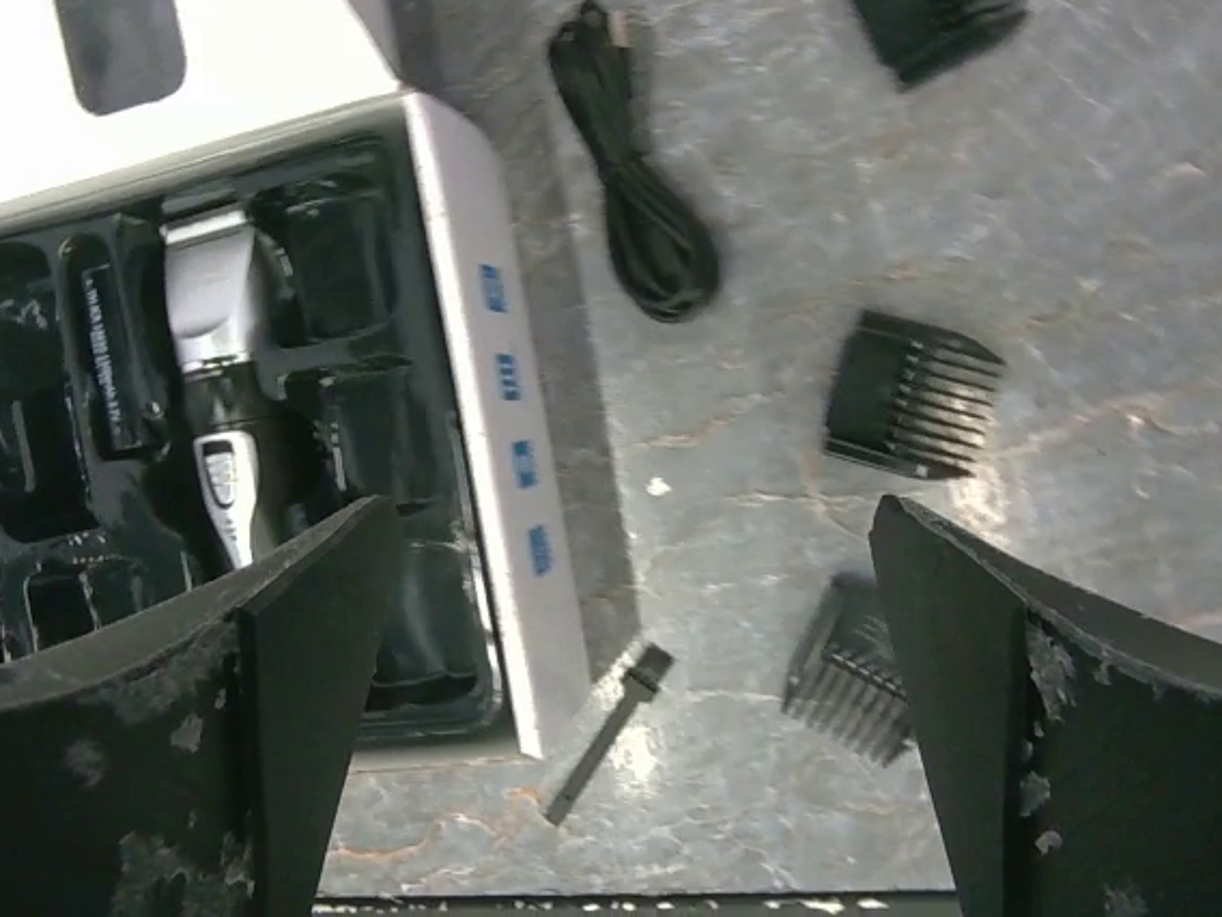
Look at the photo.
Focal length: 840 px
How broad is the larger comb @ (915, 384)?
Around 0.052 metres, I'd say.

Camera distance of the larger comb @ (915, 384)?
The larger comb @ (915, 384) sits about 0.273 metres away.

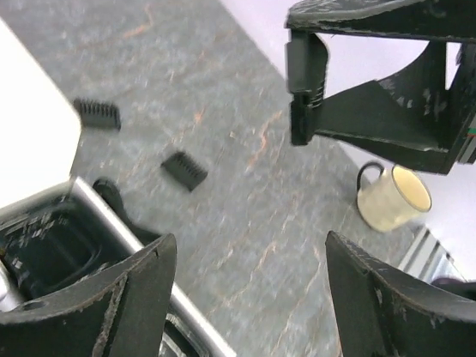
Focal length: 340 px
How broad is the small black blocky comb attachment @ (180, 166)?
Around 0.050 metres, I'd say.

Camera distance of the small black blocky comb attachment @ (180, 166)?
The small black blocky comb attachment @ (180, 166) sits about 0.418 metres away.

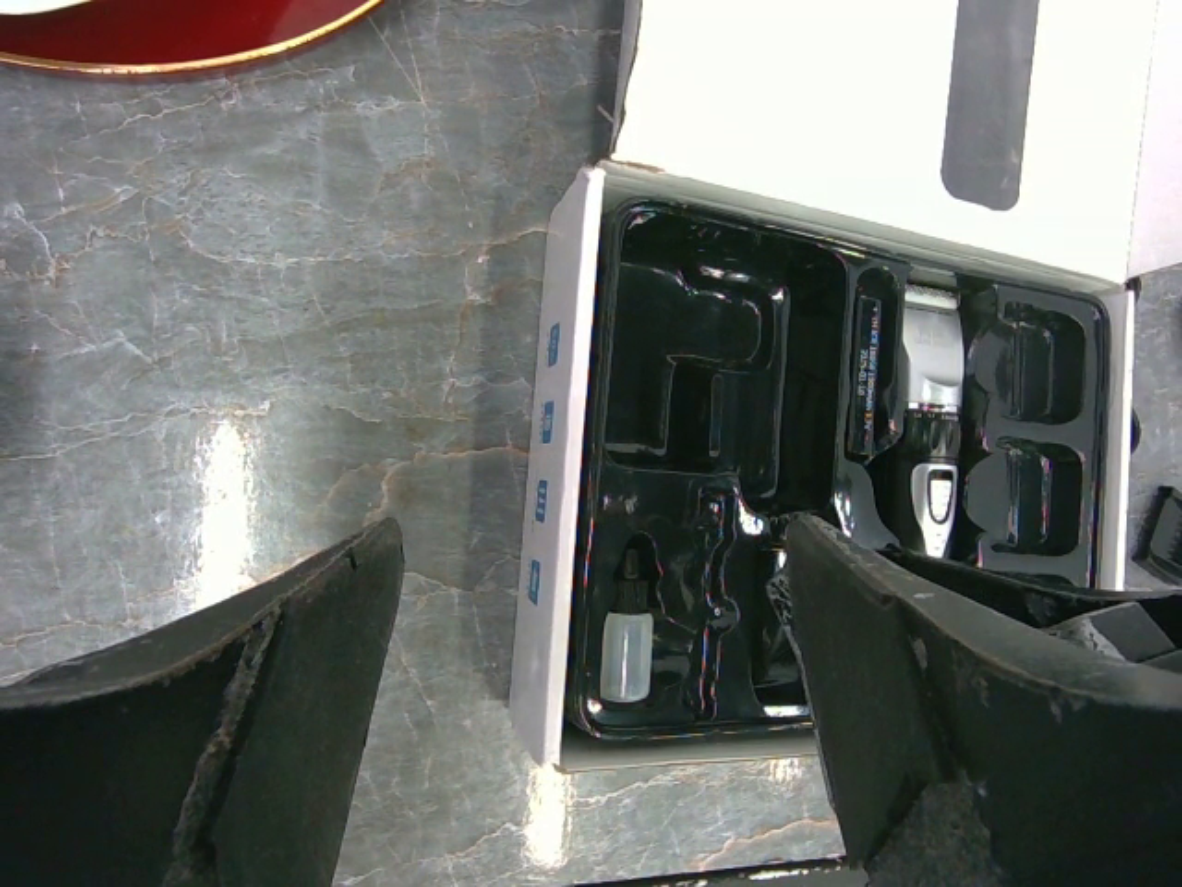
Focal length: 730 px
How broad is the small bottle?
Around 0.017 metres, I'd say.

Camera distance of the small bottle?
The small bottle sits about 0.257 metres away.

